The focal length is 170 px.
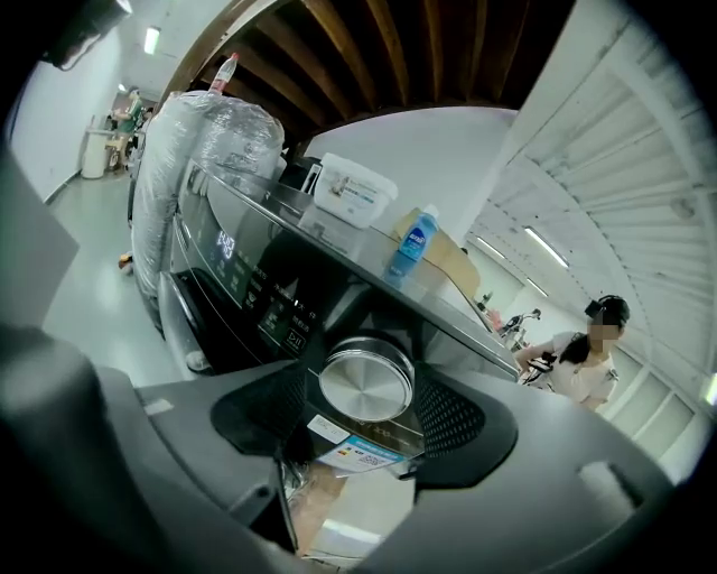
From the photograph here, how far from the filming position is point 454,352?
99 millimetres

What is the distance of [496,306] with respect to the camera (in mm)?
5106

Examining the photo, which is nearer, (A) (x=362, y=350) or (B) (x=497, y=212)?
(A) (x=362, y=350)

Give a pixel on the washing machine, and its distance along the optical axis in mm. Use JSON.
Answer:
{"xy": [242, 280], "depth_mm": 133}

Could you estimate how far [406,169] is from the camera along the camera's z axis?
1.335 meters

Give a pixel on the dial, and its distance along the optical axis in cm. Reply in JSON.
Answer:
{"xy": [366, 379], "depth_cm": 9.3}

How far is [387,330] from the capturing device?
0.104 metres

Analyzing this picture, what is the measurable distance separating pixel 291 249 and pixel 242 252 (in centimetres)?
5.7

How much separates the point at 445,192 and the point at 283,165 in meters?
1.386

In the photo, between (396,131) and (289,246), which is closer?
(289,246)

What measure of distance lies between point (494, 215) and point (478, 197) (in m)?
3.103

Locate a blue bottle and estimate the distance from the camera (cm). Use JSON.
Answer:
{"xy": [415, 242], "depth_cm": 32.0}

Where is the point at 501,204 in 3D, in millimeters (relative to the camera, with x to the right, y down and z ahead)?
(2954, -1604, 2721)

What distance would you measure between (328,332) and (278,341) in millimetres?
51

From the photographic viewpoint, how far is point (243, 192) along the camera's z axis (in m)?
0.126

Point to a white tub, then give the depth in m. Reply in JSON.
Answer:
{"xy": [352, 190], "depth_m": 0.292}

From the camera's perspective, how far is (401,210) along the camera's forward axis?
1.459 metres

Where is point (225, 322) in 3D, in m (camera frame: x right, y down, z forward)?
(-0.143, 0.044, 0.151)

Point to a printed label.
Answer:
(356,445)

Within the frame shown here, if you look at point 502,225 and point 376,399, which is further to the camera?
point 502,225

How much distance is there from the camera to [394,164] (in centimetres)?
134.6

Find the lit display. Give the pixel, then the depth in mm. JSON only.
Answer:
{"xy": [223, 242], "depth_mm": 139}

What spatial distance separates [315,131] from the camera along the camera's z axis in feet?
4.612
